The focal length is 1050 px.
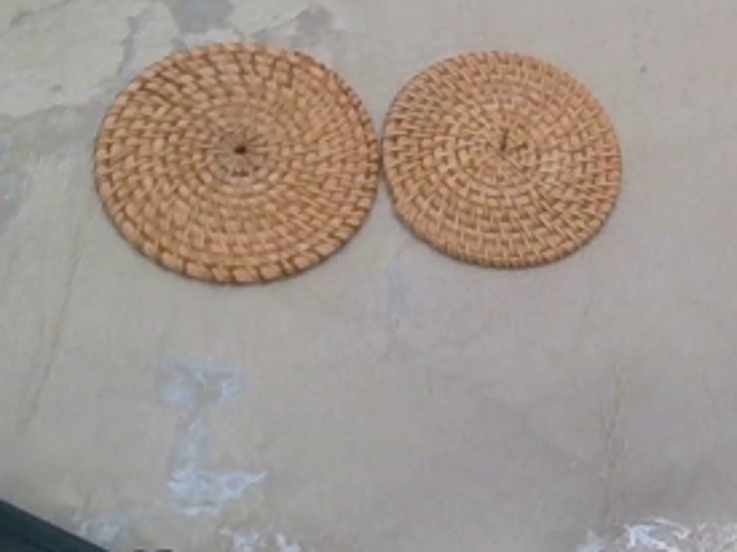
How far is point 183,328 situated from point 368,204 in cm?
8.4

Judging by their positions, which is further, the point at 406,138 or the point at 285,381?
the point at 406,138

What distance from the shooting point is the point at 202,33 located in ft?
1.50

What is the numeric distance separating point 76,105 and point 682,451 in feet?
0.88

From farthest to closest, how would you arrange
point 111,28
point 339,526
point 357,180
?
point 111,28
point 357,180
point 339,526

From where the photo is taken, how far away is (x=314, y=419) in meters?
0.38

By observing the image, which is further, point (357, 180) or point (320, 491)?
point (357, 180)

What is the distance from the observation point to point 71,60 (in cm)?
45.0

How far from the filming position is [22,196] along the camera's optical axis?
0.42 m

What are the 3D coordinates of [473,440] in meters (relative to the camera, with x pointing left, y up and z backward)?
(-0.038, -0.060, -0.377)

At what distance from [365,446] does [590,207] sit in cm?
13.2

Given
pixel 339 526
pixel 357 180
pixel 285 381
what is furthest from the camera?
pixel 357 180

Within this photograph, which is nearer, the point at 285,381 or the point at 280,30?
the point at 285,381

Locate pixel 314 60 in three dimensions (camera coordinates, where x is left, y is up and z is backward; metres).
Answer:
(0.020, 0.087, -0.451)

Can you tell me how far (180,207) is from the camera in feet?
1.36

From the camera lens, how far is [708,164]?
0.43 meters

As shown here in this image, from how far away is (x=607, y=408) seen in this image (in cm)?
38.3

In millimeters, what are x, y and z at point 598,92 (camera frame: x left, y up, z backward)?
(-98, 78, -448)

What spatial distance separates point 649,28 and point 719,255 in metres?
0.11

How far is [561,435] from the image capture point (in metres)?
0.38

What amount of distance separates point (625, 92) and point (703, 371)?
5.12 inches

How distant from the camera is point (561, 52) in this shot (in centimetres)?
45.7

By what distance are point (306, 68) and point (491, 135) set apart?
0.260 feet
